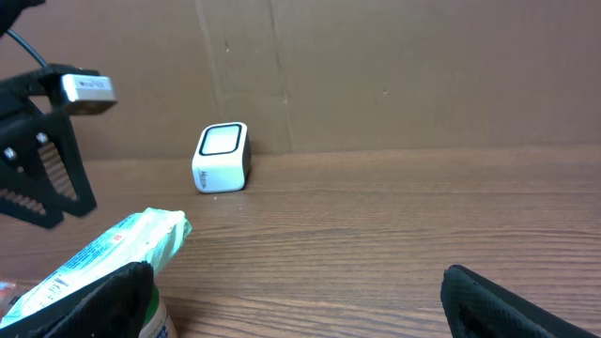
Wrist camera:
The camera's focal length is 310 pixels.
Q: What's the difference between how far the point at x=173, y=136 is and how far the point at x=228, y=166 is from the camera? A rough figure will do. Don't use digits.
A: Twenty centimetres
Q: Depth to the point at x=195, y=99, please. A rough figure will do. Don't use digits.
A: Sixty-five centimetres
Q: Out of the point at x=329, y=37 and the point at x=305, y=255, which is closer in?
A: The point at x=305, y=255
Q: how far away is the point at x=407, y=124 from the camera in this shot
A rough figure will do. Don't use digits.
A: Fifty-eight centimetres
Q: camera to the point at x=508, y=206 distance pls
A rough figure will do. Don't use digits.
A: Forty-one centimetres
Q: What distance separates the point at x=329, y=37 from the point at x=305, y=255? A rough figure will do. Don't use digits.
A: Thirty-eight centimetres
